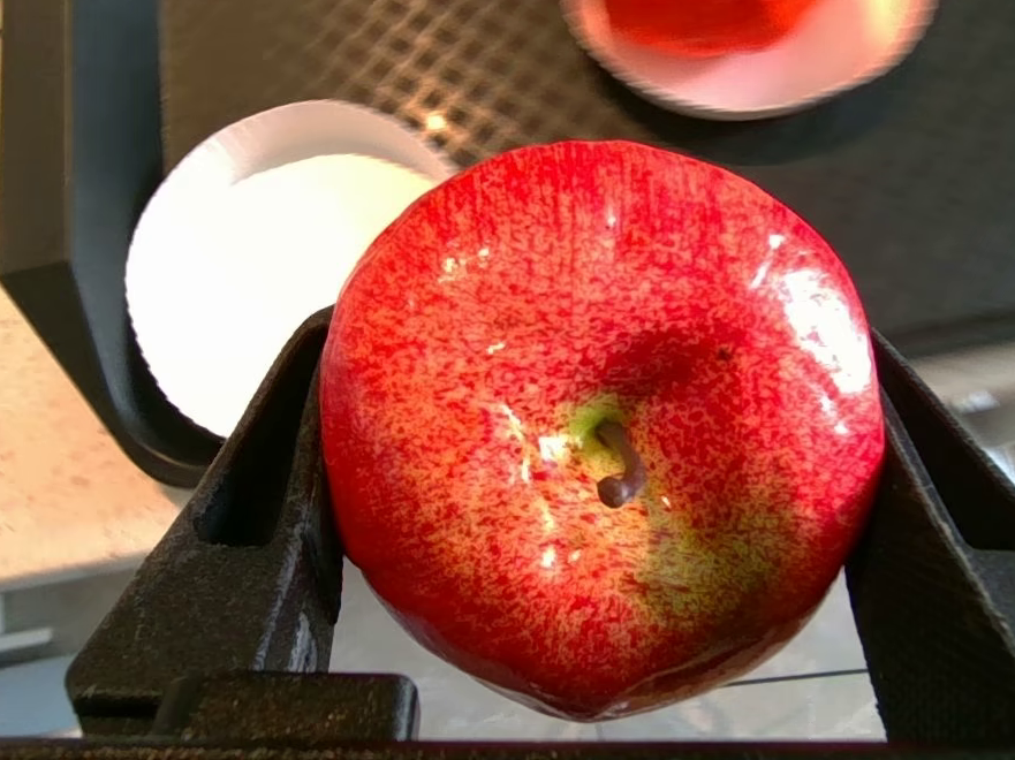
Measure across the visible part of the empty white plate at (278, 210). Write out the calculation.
Physical span ≈ 10.1 cm
Endpoints: (147, 364), (365, 109)
Apparent span = sqrt((365 - 147)^2 + (364 - 109)^2) = 335 px
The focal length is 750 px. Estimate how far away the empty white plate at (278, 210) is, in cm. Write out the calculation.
Depth = focal length * physical span / apparent span = 750 * 10.1 / 335 = 22.6 cm
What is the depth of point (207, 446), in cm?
22.6
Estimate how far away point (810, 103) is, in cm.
22.6
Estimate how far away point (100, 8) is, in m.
0.241
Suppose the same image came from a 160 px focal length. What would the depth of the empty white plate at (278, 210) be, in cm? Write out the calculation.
Depth = focal length * physical span / apparent span = 160 * 10.1 / 335 = 4.8 cm
